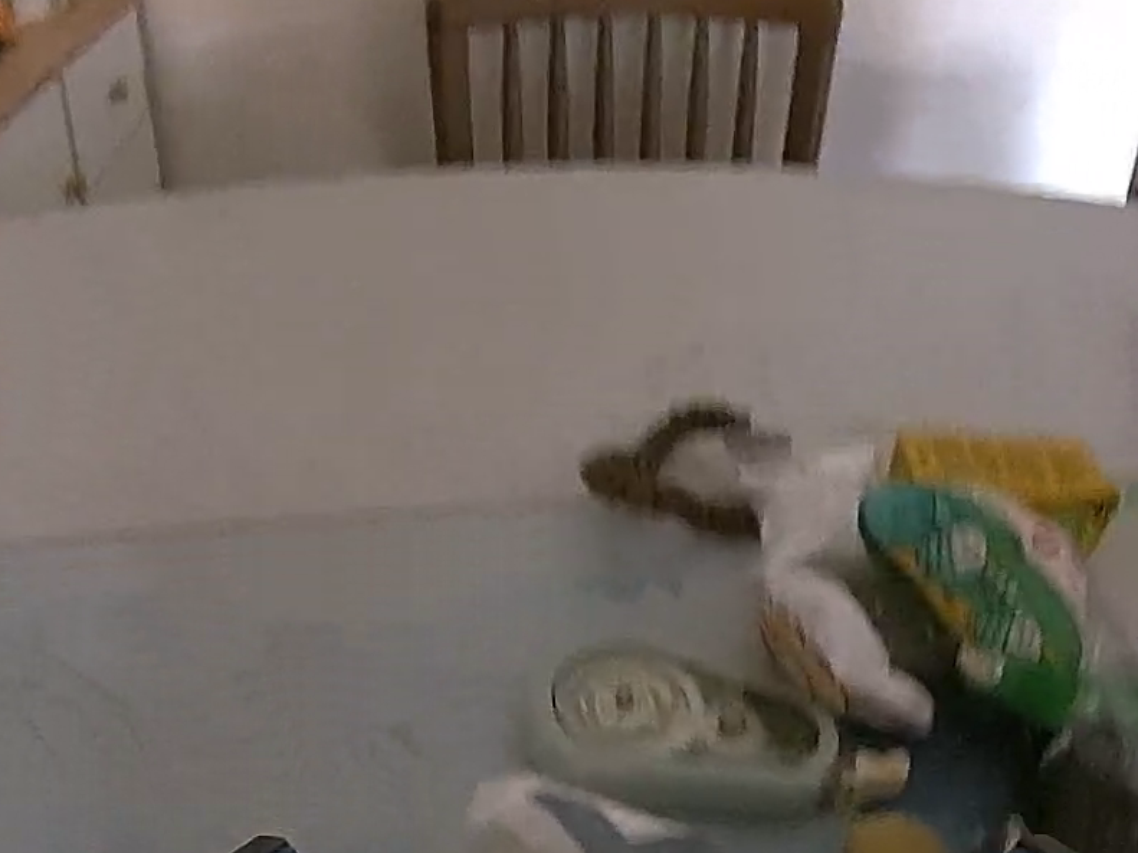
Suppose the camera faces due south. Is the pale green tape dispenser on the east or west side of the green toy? east
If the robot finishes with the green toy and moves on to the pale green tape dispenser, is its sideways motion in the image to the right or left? left
